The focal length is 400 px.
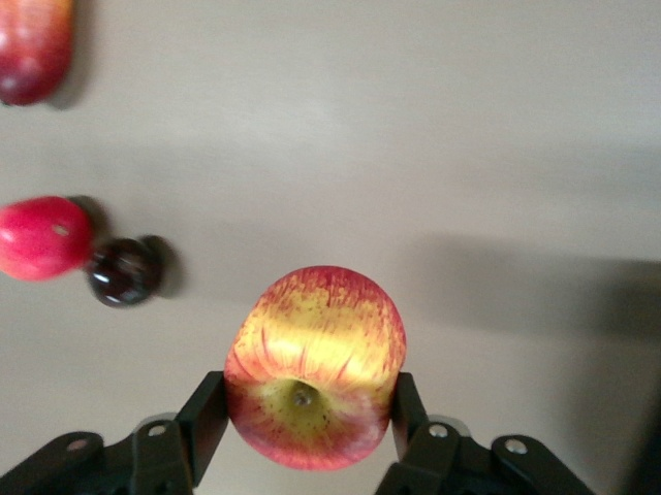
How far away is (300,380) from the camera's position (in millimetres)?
134

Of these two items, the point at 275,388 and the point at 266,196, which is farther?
the point at 266,196

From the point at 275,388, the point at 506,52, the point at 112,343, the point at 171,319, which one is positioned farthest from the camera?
the point at 112,343

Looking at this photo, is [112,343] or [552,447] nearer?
[552,447]

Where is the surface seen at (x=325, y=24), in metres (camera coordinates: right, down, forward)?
(-0.006, -0.160, 0.278)

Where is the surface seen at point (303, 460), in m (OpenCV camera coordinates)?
(-0.011, 0.074, 0.141)

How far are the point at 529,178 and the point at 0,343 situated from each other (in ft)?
1.893

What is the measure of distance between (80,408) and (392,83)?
481 millimetres

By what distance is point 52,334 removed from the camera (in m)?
0.435

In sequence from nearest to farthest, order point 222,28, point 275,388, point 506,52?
1. point 275,388
2. point 506,52
3. point 222,28

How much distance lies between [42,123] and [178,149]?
0.144 m

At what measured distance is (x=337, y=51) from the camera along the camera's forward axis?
28.1 centimetres

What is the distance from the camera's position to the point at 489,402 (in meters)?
0.318

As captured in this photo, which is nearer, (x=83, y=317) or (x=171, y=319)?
(x=171, y=319)

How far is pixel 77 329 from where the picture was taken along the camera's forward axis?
42.3cm

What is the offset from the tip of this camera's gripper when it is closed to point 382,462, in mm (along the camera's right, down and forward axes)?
(55, 129, 196)

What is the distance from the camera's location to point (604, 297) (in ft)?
0.901

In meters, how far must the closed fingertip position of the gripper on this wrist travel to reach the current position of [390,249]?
0.166

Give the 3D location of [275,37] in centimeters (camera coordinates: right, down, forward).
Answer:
(-4.3, -15.6, 29.0)

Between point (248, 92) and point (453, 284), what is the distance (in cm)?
21.4

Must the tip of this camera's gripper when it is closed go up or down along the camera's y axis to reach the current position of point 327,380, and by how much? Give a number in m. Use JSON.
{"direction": "up", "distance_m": 0.020}

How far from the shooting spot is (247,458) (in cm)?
40.5

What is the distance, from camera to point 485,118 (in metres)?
0.266

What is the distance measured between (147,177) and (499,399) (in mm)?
348

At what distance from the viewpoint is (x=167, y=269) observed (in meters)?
0.369

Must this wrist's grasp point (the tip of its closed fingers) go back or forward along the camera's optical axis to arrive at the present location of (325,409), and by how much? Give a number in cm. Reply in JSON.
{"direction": "back", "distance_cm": 2.7}

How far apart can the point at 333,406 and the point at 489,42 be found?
24.3cm
